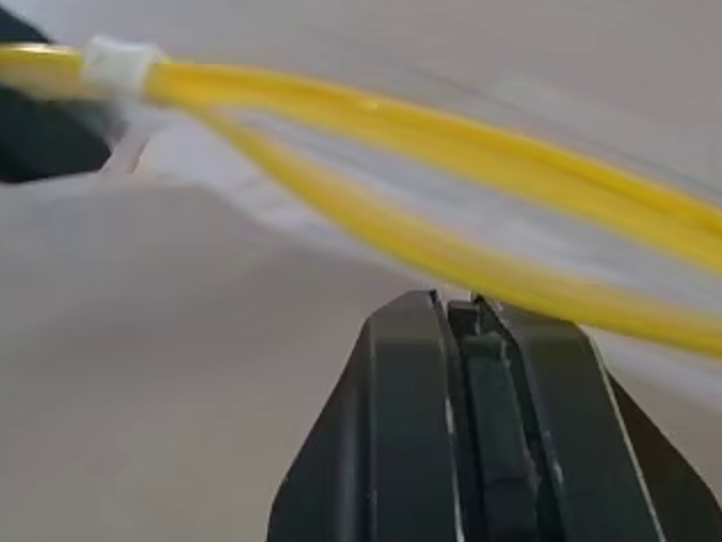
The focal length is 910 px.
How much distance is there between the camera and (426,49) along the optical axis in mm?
363

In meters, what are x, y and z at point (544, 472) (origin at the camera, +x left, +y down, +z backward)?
(-0.013, 0.014, -0.064)

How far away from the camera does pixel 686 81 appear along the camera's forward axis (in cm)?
33.6

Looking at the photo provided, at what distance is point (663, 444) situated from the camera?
2.67 inches

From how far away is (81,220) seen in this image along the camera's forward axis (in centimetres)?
26.6

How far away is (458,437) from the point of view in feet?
0.221

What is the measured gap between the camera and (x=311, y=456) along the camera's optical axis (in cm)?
7.0

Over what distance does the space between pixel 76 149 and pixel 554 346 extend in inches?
5.30

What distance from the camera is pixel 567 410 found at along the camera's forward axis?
68 mm

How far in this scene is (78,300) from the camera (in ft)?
0.771

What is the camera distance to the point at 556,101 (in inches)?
12.75

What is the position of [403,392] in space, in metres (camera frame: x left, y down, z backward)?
(-0.003, 0.009, -0.070)

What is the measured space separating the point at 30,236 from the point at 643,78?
226mm

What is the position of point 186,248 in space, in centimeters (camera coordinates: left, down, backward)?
(4.9, -0.6, -25.3)
